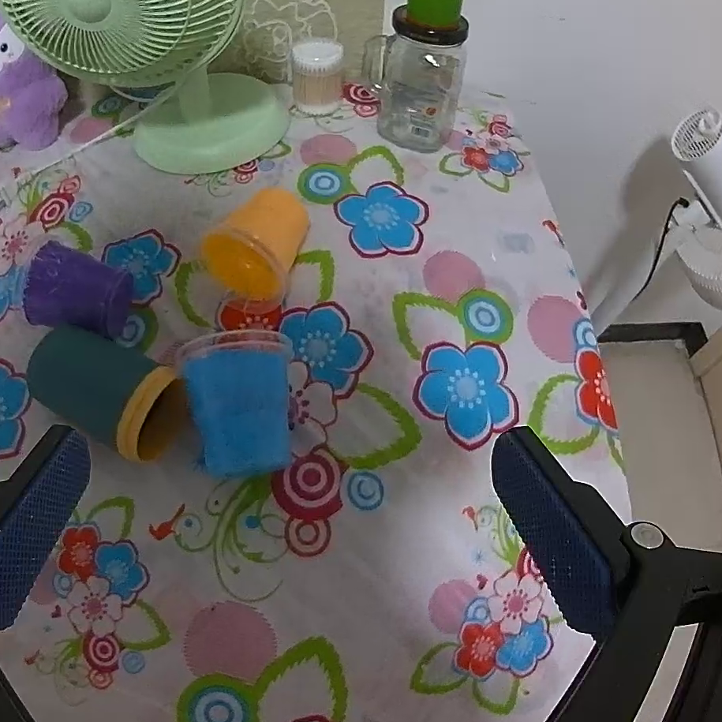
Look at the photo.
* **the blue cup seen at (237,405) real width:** 6.2 cm
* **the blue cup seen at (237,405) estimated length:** 8.7 cm
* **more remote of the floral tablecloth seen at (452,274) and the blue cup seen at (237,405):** the floral tablecloth
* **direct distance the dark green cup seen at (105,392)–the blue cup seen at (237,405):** 8.7 cm
